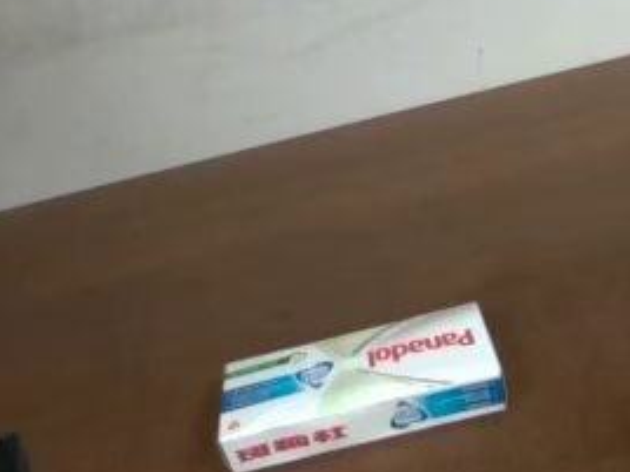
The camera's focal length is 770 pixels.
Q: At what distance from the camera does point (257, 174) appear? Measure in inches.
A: 23.7in
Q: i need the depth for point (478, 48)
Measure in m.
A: 0.609m
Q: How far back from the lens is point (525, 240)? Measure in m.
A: 0.429m
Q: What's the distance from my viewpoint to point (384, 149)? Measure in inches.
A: 23.0in
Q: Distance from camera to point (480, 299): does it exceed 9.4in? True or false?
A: True
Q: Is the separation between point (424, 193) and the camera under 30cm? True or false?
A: False
